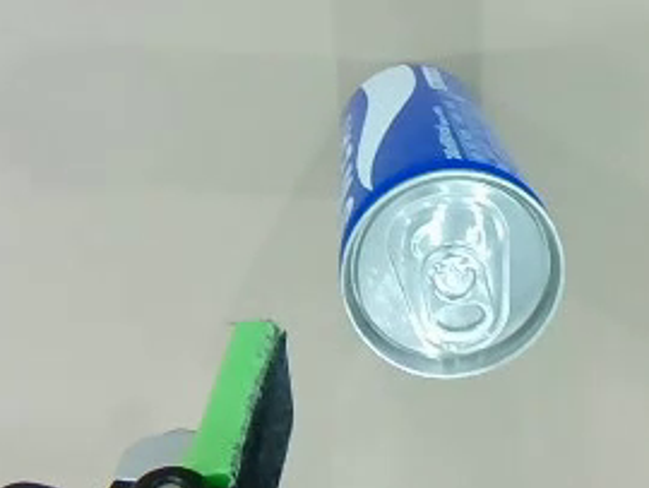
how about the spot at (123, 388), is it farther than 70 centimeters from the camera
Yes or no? no
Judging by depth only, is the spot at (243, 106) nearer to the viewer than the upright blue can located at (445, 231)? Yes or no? no
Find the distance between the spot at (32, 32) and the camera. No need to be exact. 31 centimeters
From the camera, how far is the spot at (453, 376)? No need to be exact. 20 centimeters
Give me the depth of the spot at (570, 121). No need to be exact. 31 centimeters
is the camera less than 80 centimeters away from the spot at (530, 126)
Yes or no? yes
